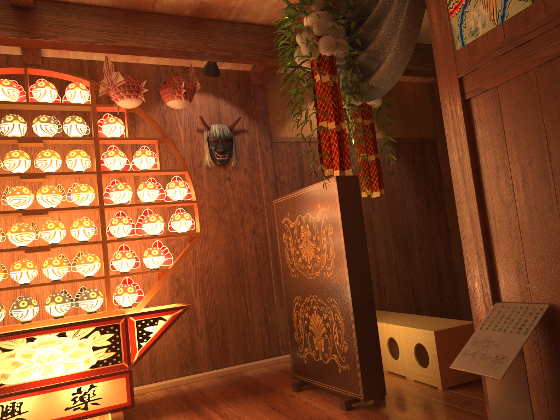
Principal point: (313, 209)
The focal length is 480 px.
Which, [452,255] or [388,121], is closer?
[388,121]

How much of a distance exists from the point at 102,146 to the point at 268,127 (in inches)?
54.2

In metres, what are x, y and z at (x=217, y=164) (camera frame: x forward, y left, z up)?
(4.04, 0.80, 0.38)

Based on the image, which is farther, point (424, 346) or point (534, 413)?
point (424, 346)

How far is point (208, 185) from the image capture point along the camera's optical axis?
400 cm

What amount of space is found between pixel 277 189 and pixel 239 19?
147 centimetres

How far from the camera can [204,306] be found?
3.85 metres

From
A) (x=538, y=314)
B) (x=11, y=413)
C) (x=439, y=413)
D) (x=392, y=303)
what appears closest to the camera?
(x=538, y=314)

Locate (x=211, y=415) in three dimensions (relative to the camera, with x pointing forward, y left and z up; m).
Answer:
(2.76, 0.59, -1.18)

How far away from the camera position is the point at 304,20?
288 centimetres

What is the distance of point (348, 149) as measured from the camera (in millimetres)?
2828

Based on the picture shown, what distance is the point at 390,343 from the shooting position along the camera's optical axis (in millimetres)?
3346

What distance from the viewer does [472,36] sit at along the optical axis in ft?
6.43

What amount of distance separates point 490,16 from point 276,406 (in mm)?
2285

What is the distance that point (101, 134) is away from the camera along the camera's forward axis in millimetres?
3201

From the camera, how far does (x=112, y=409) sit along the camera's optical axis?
9.18 feet

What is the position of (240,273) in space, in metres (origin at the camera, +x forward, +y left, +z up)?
(4.02, 0.61, -0.53)

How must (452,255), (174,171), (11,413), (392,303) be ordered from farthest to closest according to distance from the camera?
1. (452,255)
2. (392,303)
3. (174,171)
4. (11,413)

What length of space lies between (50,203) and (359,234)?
1.88m

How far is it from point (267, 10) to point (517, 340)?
2647 mm

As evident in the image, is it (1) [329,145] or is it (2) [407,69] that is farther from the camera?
(2) [407,69]

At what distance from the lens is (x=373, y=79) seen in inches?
105

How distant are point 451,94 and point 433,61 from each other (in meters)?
2.29
